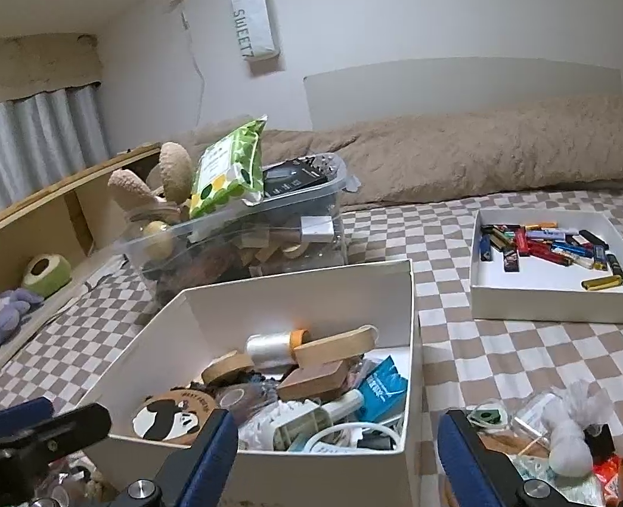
Need to know if the spot at [552, 211] is further from the camera than the spot at [143, 63]. (yes/no)
Answer: No
What's the camera depth reading for the spot at [213, 316]? In inches, please.
Answer: Relative to the camera, the spot at [213, 316] sits at a depth of 19.1 inches.
How far off is the spot at [452, 308] from whoever took this picture? In inches, please.
Answer: The distance between the lens and the spot at [452, 308] is 19.0 inches.
What's the distance from my viewpoint to the spot at [319, 303]? In inches, please.
Answer: The picture puts the spot at [319, 303] at a depth of 17.3 inches.
